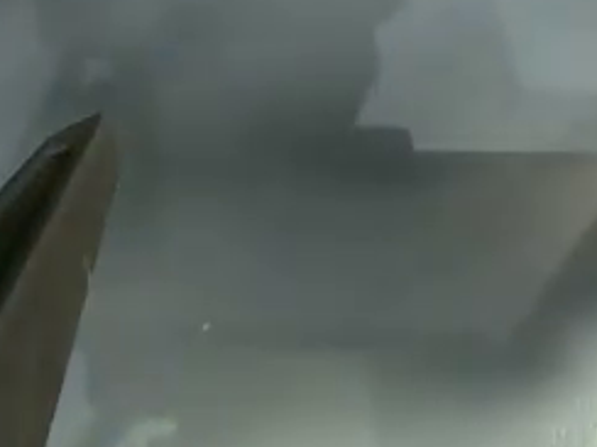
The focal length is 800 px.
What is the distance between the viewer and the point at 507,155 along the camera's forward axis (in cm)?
14.3

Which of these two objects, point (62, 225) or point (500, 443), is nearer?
point (62, 225)

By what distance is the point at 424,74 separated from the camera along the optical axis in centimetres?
14.5

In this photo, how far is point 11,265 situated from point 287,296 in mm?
59

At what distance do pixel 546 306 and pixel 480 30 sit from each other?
0.05 meters

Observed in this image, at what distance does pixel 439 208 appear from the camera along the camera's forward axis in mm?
145

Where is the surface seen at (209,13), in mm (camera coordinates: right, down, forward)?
(-16, -39, 150)

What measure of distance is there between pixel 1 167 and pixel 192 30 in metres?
0.04

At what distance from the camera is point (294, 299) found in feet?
0.49

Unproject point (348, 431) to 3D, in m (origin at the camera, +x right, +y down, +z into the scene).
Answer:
(0.010, 0.038, 0.148)

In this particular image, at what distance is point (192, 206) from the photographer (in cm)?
15.2

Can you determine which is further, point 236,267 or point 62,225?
point 236,267

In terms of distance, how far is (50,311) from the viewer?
4.31 inches

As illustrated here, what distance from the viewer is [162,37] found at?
0.15 meters

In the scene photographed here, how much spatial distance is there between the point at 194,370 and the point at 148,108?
4.9 centimetres

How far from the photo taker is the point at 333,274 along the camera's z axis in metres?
0.15

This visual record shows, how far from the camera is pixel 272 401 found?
150 mm

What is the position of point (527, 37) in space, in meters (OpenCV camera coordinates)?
(0.042, -0.034, 0.142)

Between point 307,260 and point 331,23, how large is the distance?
4.4 cm
